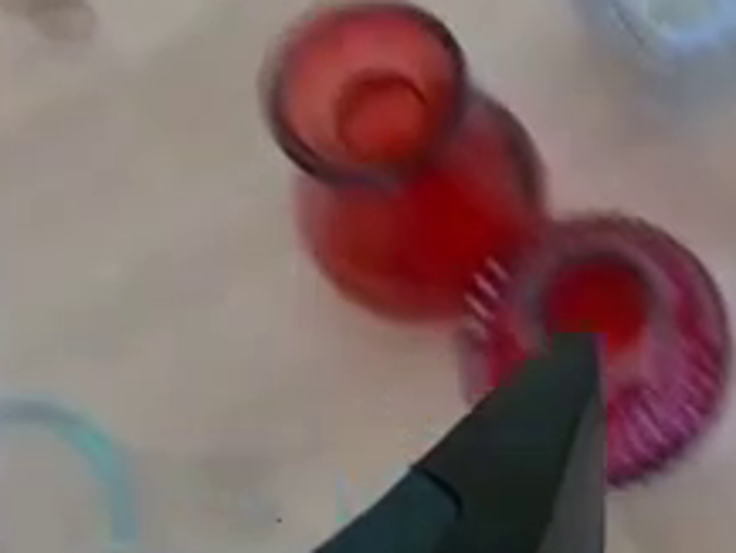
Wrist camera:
The range from the camera to the spot at column 598, row 313 is 19 cm.
In this image, the depth of the spot at column 415, row 28 is roughly 24 cm.
Of the spot at column 72, row 310 and the spot at column 588, row 412, the one farther from the camera is the spot at column 72, row 310.
The depth of the spot at column 459, row 184 is 26 cm.
From the viewpoint of this photo, the spot at column 161, row 212 is 35 cm away.
From the spot at column 598, row 313 to the spot at column 459, row 184 it is 7 cm.
